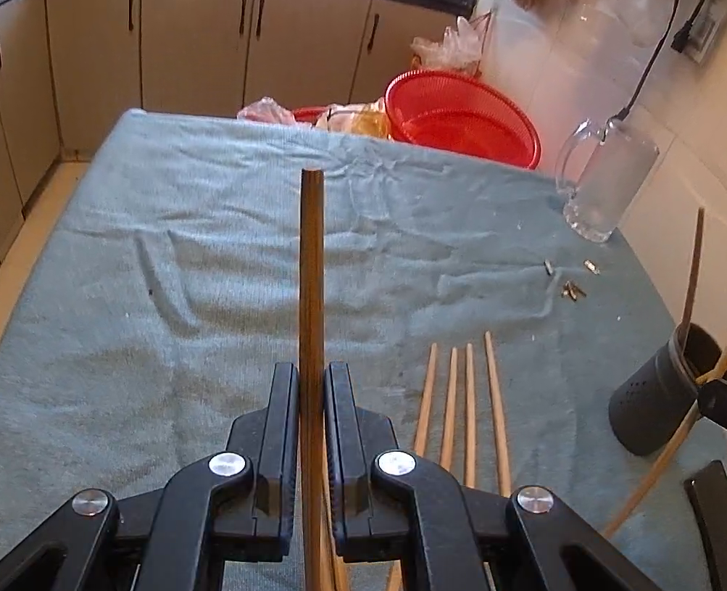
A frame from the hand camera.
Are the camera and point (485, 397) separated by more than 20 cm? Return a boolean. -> true
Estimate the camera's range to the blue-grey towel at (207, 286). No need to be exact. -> 34 cm
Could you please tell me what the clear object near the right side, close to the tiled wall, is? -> A glass mug with a handle
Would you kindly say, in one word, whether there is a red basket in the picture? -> Yes
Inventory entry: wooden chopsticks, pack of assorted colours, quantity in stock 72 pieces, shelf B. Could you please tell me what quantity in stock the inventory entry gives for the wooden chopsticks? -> The entry gives a quantity in stock of 72 pieces.
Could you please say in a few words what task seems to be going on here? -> Picking up and sorting chopsticks
